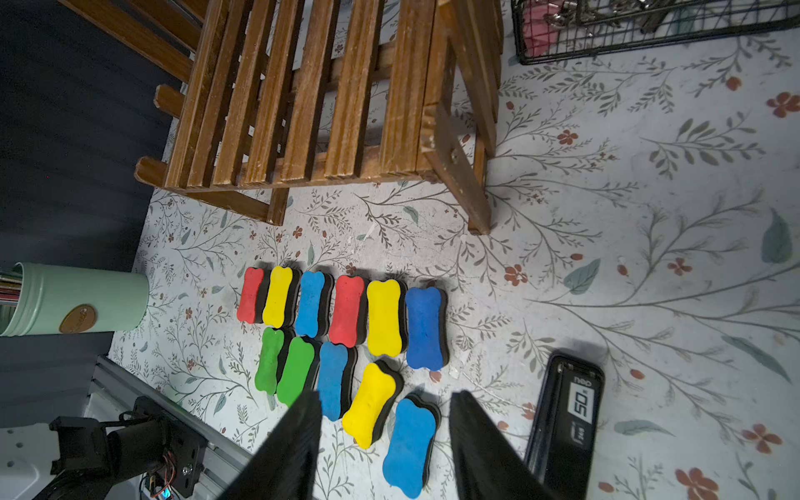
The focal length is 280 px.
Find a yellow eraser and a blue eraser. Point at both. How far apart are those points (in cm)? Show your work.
Yellow eraser: pixel (384, 292), depth ≈ 29.5 cm
Blue eraser: pixel (426, 301), depth ≈ 27.1 cm
Offset across the image ≈ 4.1 cm
Depth offset = 29.5 - 27.1 = 2.4 cm
Straight-line distance = sqrt(offset across the image^2 + depth offset^2) = sqrt(4.1^2 + 2.4^2) = 4.8 cm
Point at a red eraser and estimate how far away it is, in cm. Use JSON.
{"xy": [248, 315], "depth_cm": 38.3}
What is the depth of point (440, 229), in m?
0.300
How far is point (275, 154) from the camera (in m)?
0.220
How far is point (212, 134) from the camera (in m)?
0.260
